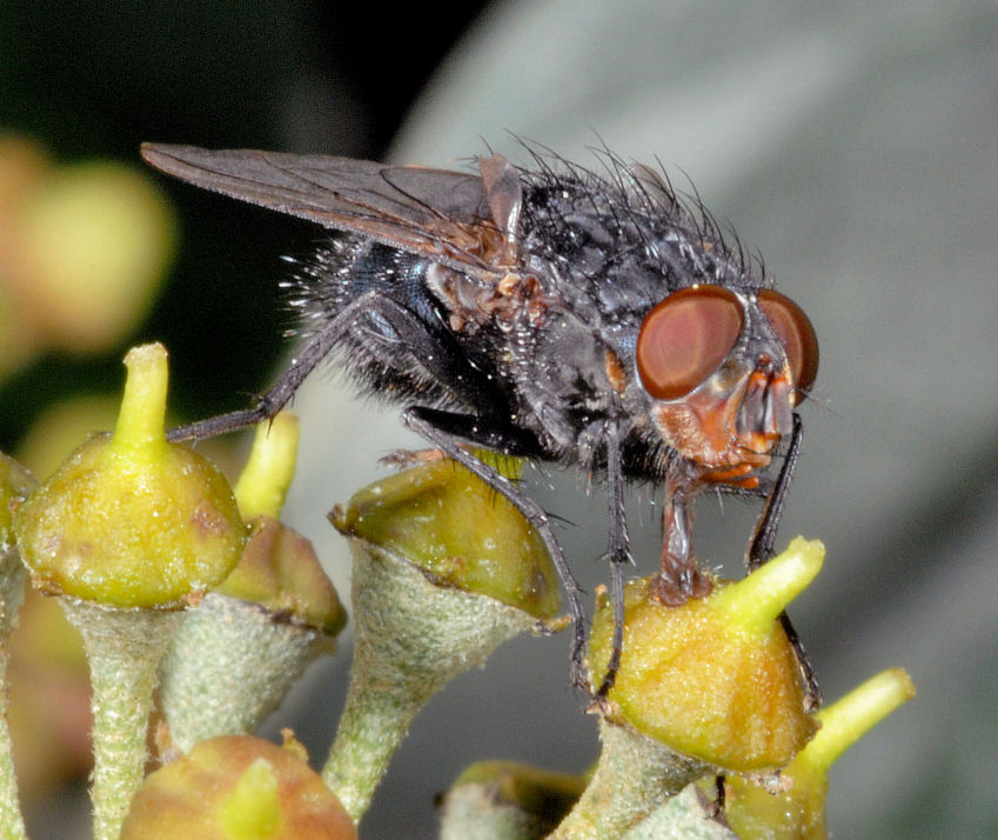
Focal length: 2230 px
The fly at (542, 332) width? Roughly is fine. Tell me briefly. The width of the fly at (542, 332) is 5 millimeters.
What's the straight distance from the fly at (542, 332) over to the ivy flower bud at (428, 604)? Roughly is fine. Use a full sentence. The distance separating the fly at (542, 332) and the ivy flower bud at (428, 604) is roughly 6 millimeters.
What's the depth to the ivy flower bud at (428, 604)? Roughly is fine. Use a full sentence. The distance from the camera to the ivy flower bud at (428, 604) is 31 millimeters.
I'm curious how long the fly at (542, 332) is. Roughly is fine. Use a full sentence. A ruler laid along the fly at (542, 332) would read about 11 millimeters.
